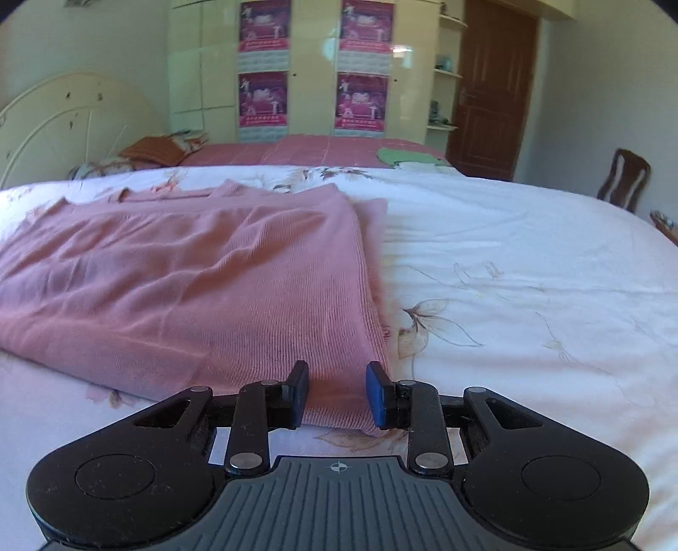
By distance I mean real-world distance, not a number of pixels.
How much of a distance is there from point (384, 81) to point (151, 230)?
2.342 metres

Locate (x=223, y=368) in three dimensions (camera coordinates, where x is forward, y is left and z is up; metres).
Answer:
(0.143, 0.057, -0.036)

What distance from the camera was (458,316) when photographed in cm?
20.8

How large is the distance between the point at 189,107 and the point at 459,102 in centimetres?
232.3

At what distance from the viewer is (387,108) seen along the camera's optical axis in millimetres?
2089

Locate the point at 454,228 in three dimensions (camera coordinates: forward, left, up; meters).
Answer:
(0.309, -0.118, 0.068)

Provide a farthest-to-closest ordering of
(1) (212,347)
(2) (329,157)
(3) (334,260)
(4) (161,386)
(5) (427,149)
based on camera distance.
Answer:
1. (5) (427,149)
2. (2) (329,157)
3. (3) (334,260)
4. (1) (212,347)
5. (4) (161,386)

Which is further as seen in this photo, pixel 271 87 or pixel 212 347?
pixel 271 87

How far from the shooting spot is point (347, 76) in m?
1.929

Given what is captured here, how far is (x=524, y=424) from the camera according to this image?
2.72 inches

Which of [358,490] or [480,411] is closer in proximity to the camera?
[358,490]

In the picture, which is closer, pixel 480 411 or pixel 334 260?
pixel 480 411

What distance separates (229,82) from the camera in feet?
6.254

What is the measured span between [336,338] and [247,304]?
0.205 feet

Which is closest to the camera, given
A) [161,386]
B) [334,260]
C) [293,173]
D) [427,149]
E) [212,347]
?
[161,386]

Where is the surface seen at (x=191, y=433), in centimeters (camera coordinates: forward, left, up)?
(6.5, 3.6, -3.4)

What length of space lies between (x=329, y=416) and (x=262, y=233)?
16.7 centimetres

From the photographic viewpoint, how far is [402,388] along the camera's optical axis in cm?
9.7

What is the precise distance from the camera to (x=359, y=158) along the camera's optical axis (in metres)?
1.376

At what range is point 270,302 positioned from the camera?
0.194 metres

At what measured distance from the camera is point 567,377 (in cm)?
16.5

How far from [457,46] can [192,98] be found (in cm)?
228.0

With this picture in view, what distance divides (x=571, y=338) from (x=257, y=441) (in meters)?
0.232
